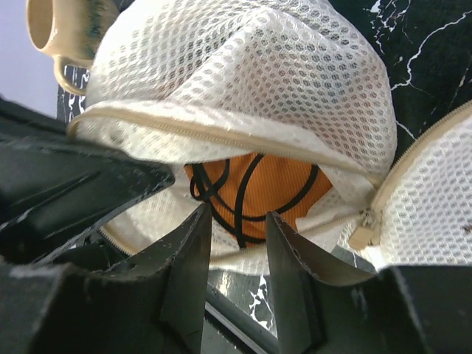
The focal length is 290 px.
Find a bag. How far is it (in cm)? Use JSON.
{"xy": [199, 81], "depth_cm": 12.3}
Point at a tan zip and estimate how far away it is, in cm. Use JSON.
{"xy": [366, 235], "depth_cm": 17.7}
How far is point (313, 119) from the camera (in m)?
0.17
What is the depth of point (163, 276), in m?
0.07
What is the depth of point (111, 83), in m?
0.13
